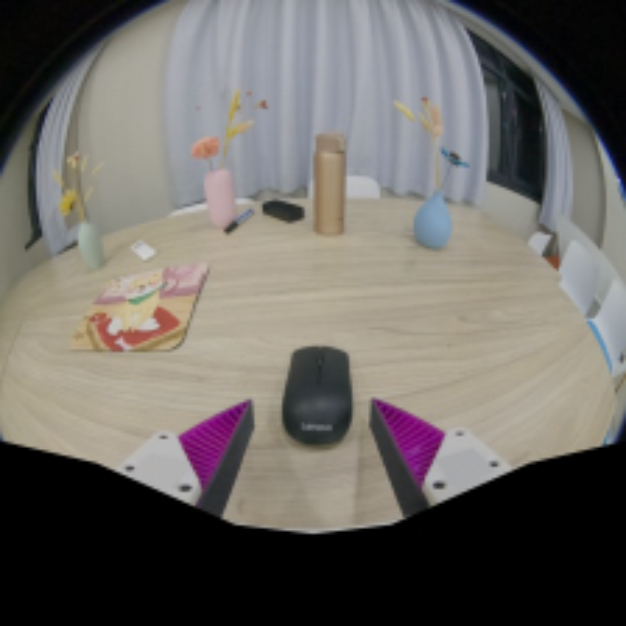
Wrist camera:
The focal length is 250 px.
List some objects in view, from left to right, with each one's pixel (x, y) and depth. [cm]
1. small white card: [141, 250], 47.1 cm
2. cartoon mouse pad: [143, 311], 31.0 cm
3. pink vase: [219, 188], 47.4 cm
4. black computer mouse: [317, 401], 18.2 cm
5. brown bottle: [331, 149], 38.0 cm
6. white chair: [356, 188], 105.5 cm
7. blue vase: [431, 222], 42.2 cm

